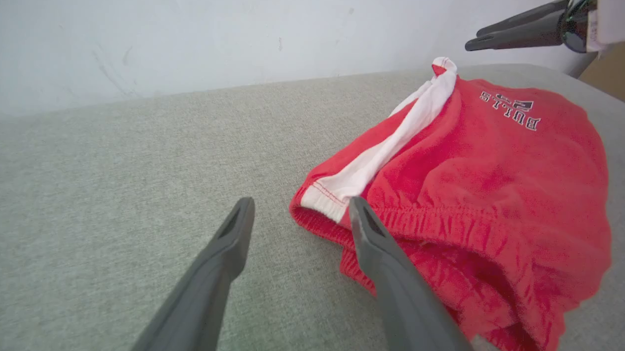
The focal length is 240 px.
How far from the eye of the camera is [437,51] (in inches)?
21.55

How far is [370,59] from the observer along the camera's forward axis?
506 mm

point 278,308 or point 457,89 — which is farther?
point 457,89

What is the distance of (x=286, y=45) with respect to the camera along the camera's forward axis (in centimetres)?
42.8

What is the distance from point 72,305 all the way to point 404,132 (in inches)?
8.51

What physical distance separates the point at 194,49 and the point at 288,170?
32.7 cm

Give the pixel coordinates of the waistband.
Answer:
(441,225)

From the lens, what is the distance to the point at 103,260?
0.123m

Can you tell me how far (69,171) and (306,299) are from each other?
0.191m

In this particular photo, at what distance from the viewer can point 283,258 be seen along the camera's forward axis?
13.2 cm

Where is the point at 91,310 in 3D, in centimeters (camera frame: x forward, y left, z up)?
(10.5, 10.4, -6.4)

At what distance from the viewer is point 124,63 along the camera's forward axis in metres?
0.362

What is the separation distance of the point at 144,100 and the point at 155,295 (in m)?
0.220

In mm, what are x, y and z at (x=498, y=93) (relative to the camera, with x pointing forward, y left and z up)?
(263, -203, 90)

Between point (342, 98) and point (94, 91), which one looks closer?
point (342, 98)

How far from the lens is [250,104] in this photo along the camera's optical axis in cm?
25.4

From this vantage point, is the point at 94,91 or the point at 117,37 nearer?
the point at 117,37

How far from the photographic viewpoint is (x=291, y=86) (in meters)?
0.295
